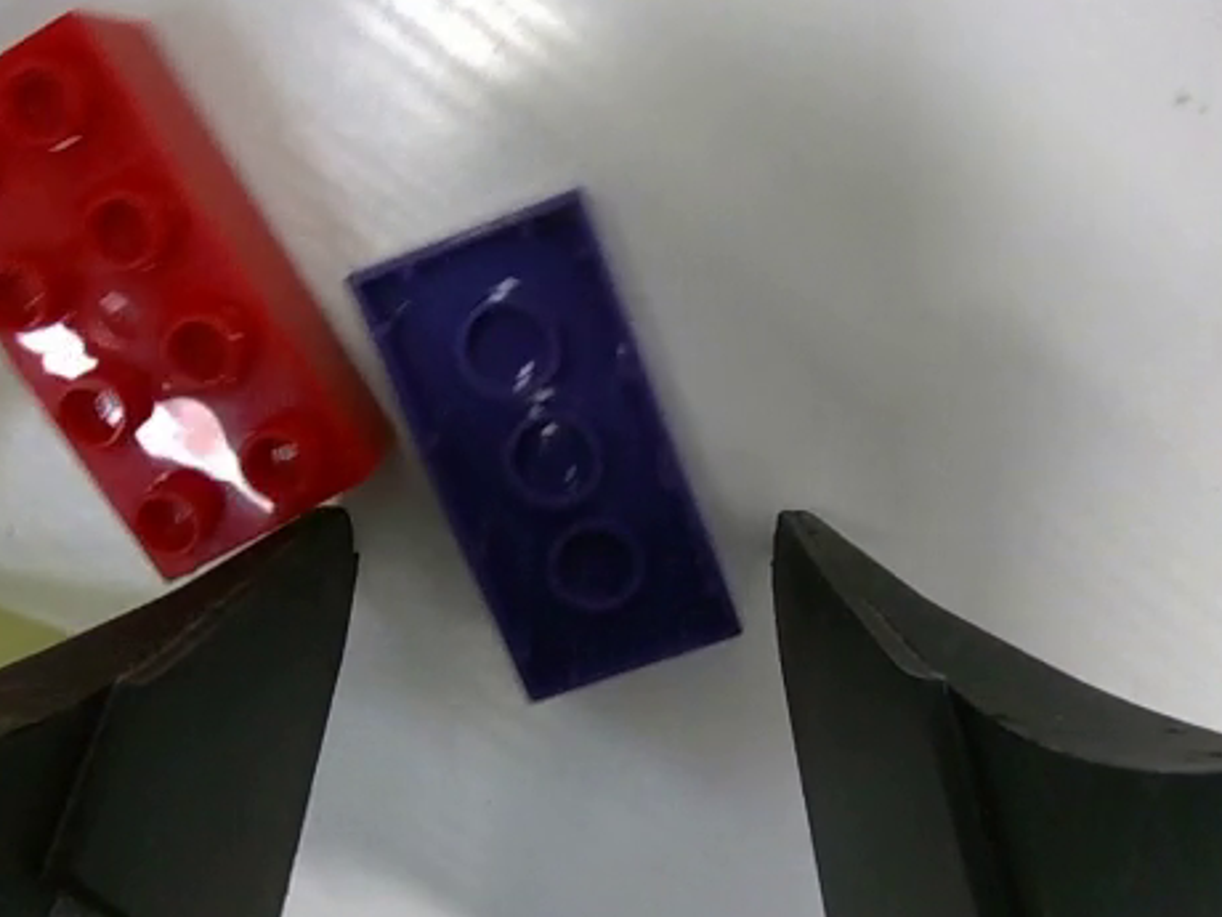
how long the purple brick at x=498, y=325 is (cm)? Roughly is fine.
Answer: I'd put the purple brick at x=498, y=325 at 6 centimetres.
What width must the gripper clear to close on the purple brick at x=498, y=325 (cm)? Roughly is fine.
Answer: 3 centimetres
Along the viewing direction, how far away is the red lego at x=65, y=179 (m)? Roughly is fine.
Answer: About 0.12 metres.
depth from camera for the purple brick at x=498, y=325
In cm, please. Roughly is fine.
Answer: Around 13 centimetres.
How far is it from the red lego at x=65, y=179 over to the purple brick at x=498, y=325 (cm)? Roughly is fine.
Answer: 5 centimetres or so.
